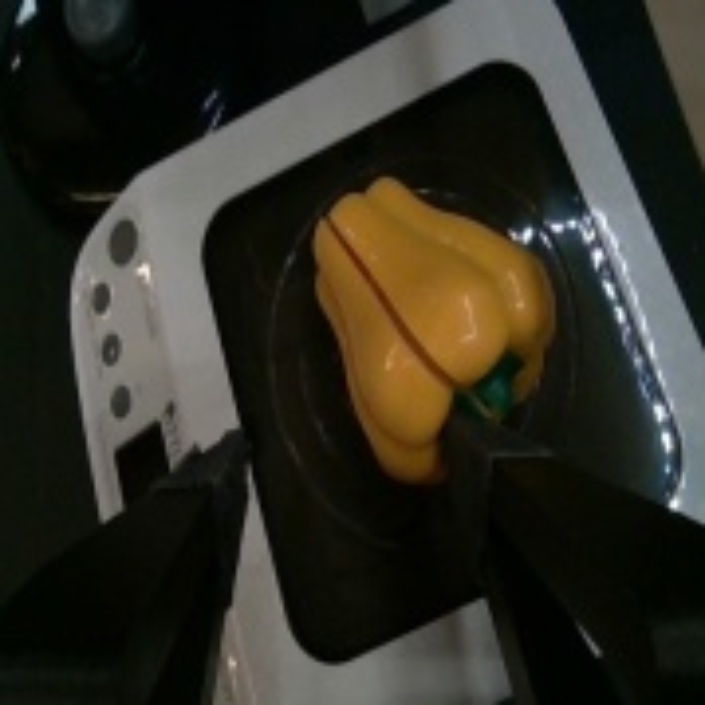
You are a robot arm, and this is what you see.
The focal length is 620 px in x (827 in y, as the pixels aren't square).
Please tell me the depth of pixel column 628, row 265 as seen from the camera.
About 18.8 centimeters
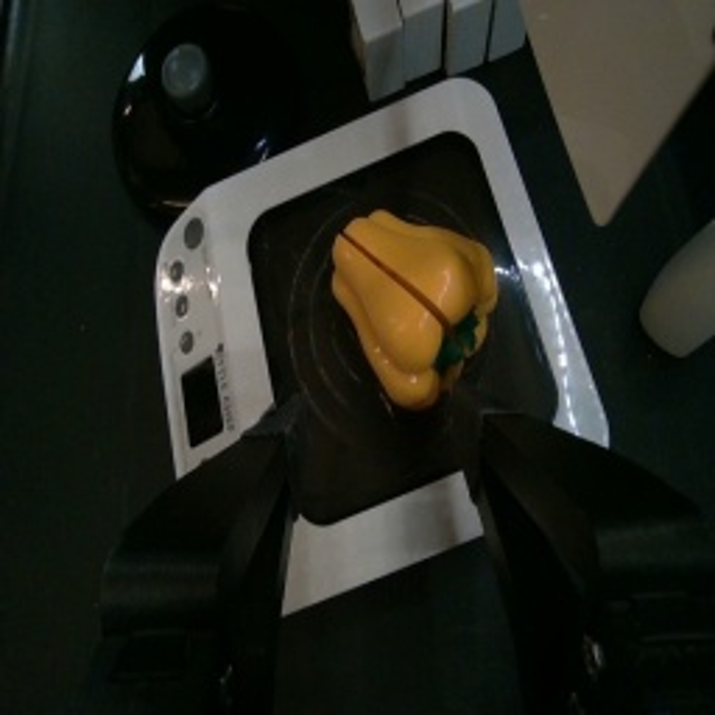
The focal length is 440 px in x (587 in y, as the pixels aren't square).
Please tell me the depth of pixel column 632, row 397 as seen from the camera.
About 20.4 centimeters
